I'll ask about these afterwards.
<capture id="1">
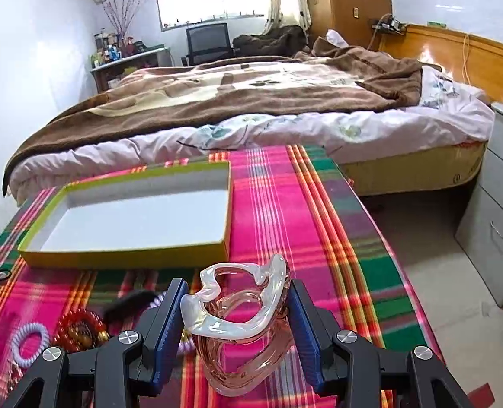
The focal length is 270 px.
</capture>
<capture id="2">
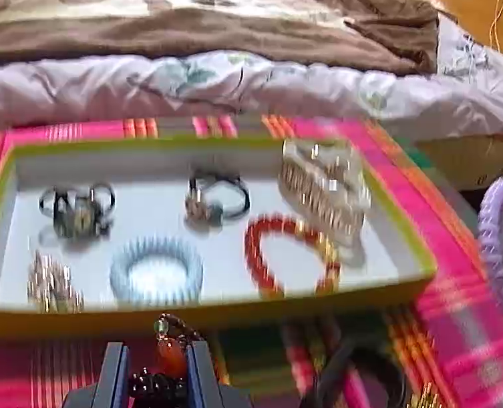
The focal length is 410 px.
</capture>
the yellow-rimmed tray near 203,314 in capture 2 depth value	20.3 cm
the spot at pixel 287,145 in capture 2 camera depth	32.6 cm
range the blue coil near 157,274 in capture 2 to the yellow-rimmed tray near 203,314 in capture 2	5.1 cm
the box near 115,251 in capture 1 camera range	22.9 cm
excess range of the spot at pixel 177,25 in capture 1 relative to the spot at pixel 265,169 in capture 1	189.8 cm
